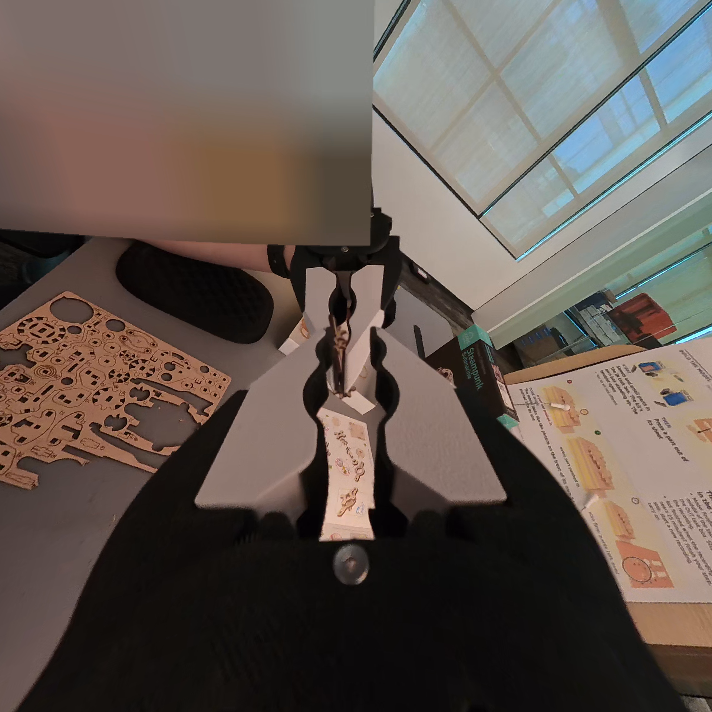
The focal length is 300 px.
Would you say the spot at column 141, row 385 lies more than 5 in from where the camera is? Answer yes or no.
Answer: Yes.
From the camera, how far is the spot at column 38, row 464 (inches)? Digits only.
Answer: 9.0
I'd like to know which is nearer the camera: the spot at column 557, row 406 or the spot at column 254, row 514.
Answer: spot at column 254, row 514
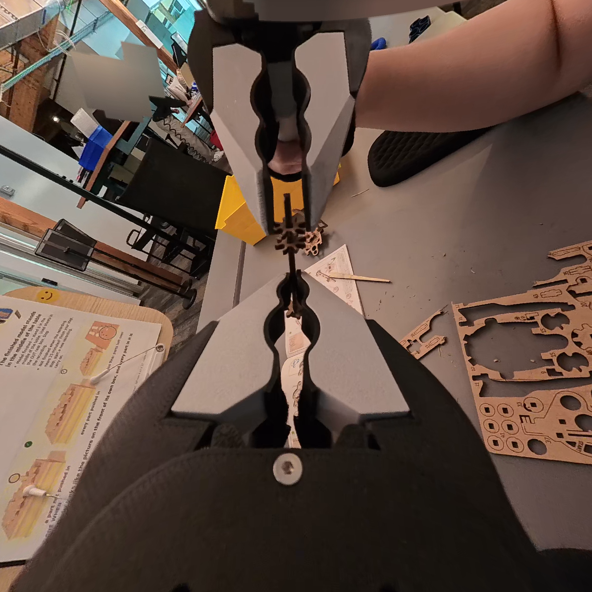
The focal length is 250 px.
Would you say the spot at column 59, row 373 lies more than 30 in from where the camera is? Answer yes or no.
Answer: No.
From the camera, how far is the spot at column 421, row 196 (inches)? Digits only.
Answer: 13.7
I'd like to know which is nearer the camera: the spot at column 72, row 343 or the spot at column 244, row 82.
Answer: spot at column 244, row 82
